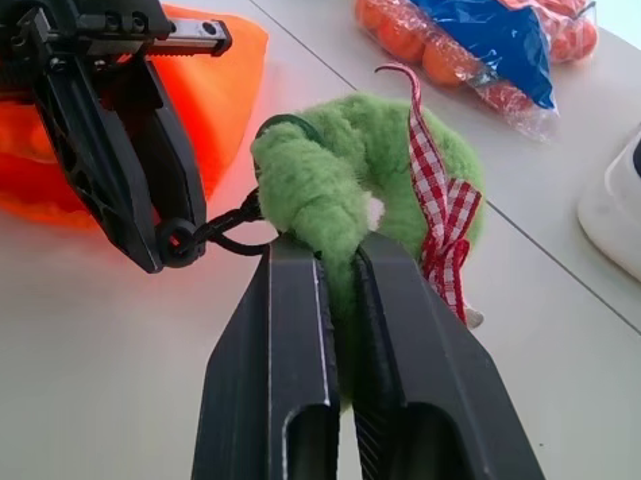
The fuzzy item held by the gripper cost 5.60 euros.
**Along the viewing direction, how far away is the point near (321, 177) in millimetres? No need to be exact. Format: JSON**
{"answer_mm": 96}

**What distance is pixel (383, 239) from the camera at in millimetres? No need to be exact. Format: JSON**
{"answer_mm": 89}

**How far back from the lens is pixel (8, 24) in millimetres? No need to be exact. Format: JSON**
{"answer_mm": 158}

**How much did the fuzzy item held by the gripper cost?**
It cost 5.60 euros.

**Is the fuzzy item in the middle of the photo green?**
Yes, it is green.

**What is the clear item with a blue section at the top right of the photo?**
A plastic bag or package

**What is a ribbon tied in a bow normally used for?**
It is normally used for decorating things such as gifts, toys or clothing.

